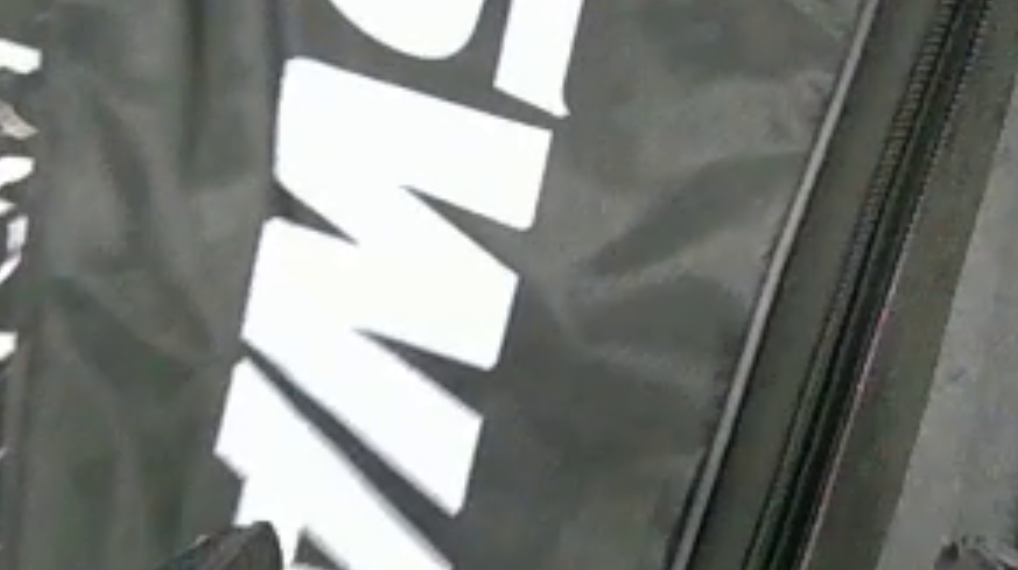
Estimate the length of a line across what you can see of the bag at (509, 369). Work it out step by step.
True span ≈ 16.4 cm
Edge pixels: (27, 333), (920, 400)
Span in the image = sqrt((920 - 27)^2 + (400 - 333)^2) = 896 px
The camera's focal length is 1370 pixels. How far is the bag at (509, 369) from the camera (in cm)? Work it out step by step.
Distance = focal length * true span / span in the image = 1370 * 16.4 / 896 = 25.1 cm
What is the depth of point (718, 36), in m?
0.24
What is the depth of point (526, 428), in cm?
23.9
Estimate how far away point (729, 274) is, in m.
0.24
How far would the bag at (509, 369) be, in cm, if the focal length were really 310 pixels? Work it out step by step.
Distance = focal length * true span / span in the image = 310 * 16.4 / 896 = 5.7 cm
